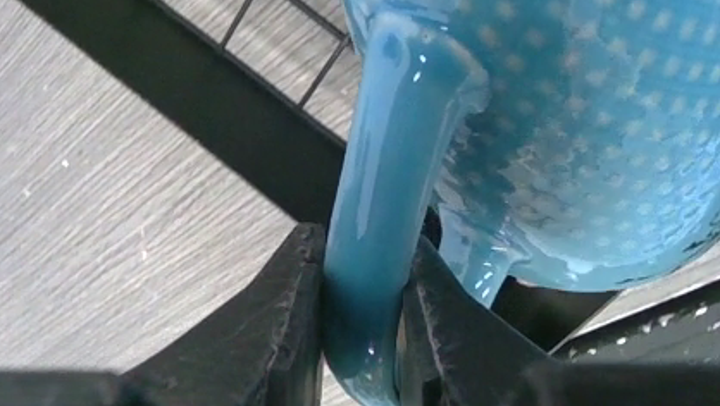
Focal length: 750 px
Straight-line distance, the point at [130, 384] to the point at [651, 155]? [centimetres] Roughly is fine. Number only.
9
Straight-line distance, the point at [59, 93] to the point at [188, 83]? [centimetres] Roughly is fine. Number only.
13
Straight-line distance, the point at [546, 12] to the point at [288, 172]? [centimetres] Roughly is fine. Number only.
15
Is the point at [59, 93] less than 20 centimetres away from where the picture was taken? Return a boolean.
False
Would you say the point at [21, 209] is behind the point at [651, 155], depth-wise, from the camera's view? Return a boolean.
True
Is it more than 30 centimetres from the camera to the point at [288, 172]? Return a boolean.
False
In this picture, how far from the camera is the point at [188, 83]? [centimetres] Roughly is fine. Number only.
24
